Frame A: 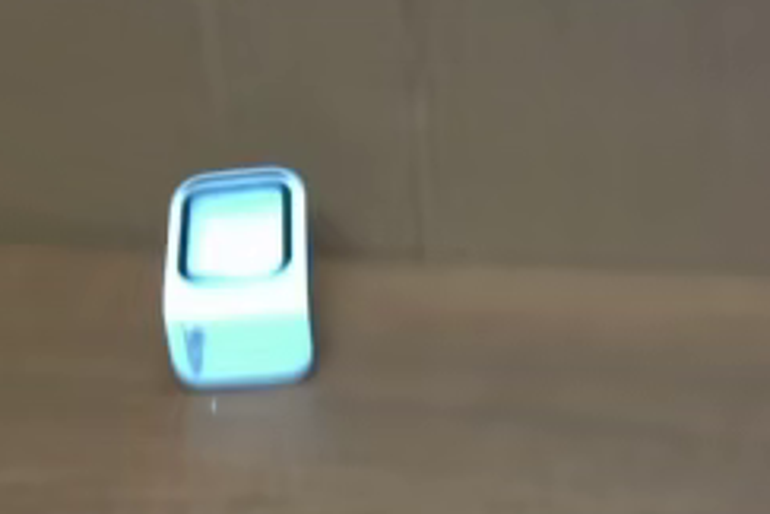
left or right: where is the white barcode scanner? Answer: left
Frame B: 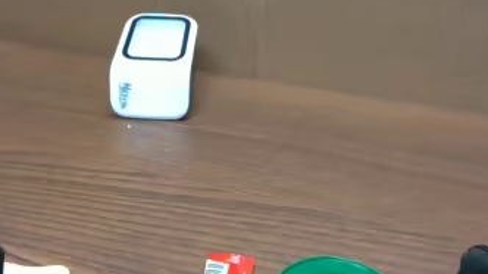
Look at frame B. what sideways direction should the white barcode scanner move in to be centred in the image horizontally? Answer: right
